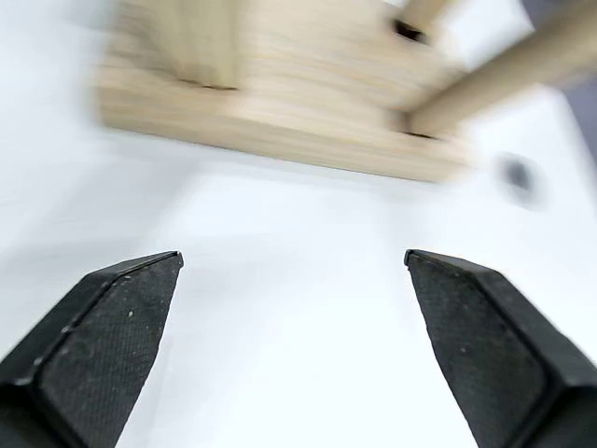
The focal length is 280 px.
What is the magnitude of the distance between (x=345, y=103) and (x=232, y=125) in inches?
3.01

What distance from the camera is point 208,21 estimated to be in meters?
0.11

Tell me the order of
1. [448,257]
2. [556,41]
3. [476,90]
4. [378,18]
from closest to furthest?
[448,257], [556,41], [476,90], [378,18]

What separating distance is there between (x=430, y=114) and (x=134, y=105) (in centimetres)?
16.8

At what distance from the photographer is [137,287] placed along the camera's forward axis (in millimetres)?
74

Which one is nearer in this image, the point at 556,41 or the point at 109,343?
the point at 109,343

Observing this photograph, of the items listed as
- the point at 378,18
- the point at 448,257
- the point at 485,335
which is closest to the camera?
the point at 485,335

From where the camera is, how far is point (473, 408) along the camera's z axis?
0.07m

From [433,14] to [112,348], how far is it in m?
0.28

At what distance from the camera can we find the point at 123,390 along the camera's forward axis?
6.7 cm

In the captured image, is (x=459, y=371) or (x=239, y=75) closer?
(x=459, y=371)

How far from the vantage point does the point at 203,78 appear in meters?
0.14

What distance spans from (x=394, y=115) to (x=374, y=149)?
0.118ft

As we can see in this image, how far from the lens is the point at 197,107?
0.460ft

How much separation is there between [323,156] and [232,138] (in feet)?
0.19

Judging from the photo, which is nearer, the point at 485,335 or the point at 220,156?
the point at 485,335

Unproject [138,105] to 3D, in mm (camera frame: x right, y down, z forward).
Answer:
(-76, -65, 136)

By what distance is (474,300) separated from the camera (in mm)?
64

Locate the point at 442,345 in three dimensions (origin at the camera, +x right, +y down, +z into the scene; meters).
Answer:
(0.040, 0.029, 0.078)

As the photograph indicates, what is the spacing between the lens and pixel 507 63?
0.428 feet

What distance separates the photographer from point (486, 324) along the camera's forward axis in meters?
0.06

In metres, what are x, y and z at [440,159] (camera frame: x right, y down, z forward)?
(0.101, -0.058, 0.199)
